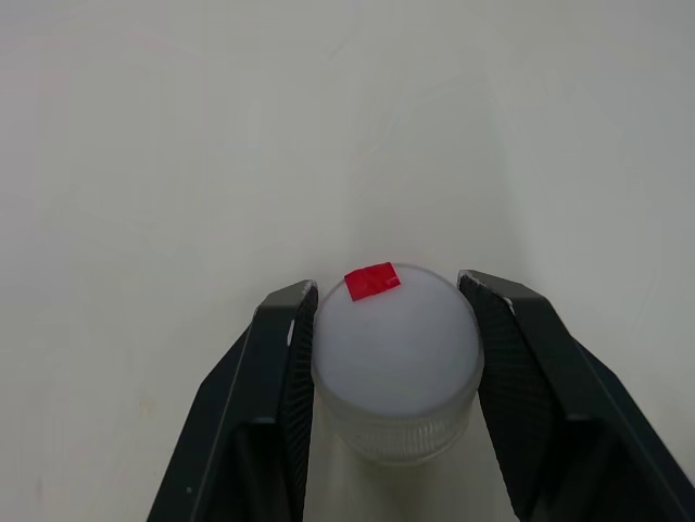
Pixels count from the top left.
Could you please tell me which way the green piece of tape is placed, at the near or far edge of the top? The piece is actually red, and it is at the far edge of the top.
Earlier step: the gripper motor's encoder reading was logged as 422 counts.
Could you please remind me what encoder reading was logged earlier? 422 counts
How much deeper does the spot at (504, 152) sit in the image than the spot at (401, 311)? Approximately 2.4 inches
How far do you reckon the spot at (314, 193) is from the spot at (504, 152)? Approximately 2.6 inches
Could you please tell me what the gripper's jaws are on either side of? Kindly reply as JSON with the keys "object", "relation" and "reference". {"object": "gripper jaws", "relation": "on either side of", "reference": "round whitish cap"}
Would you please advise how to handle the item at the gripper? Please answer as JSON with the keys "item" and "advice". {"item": "round ribbed item", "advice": "Please hold it by its sides with gentle, even pressure, and keep it steady while moving or turning it."}
